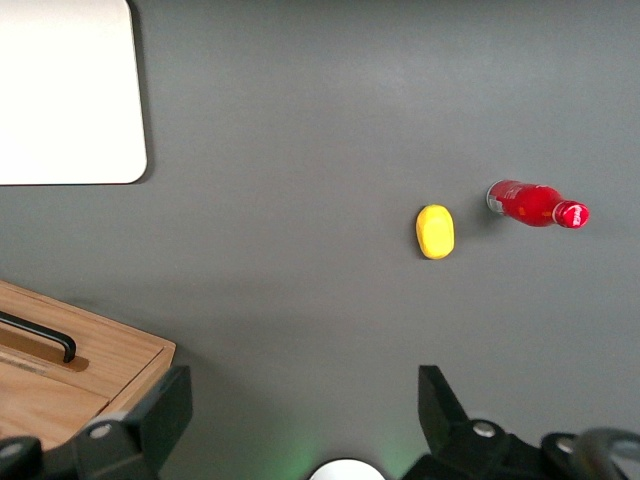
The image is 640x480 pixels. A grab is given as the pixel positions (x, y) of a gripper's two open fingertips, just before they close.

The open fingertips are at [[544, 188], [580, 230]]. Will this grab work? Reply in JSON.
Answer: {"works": true}

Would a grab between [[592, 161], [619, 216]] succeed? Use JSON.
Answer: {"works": false, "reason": "misses"}

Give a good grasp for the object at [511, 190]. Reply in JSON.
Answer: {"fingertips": [[549, 181], [570, 241]]}

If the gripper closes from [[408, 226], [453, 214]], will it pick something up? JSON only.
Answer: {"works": true}

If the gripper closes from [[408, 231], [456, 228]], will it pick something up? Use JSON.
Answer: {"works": true}

